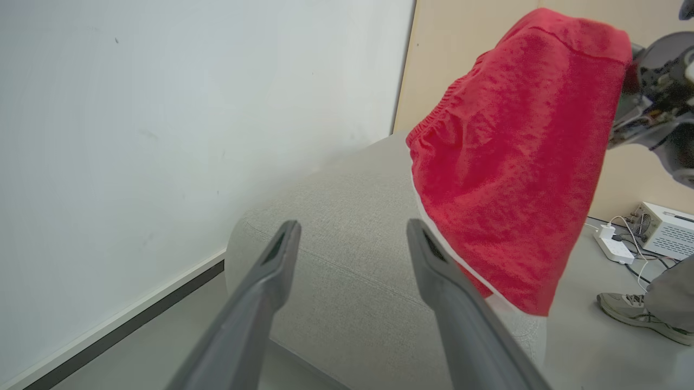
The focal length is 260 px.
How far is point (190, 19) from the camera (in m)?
0.509
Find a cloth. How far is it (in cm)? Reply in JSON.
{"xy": [507, 144], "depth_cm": 19.0}
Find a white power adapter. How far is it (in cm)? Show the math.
Position in the image: (615, 249)
Edge pixels: (600, 226), (625, 263)
Size in pixels = sqrt((625 - 600)^2 + (263 - 226)^2) = 45 px
Physical size: about 20.0 cm
Depth = focal length * physical size / size in pixels = 260 * 20.0 / 45 = 115.6 cm
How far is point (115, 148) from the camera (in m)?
0.470
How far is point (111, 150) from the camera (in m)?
0.467
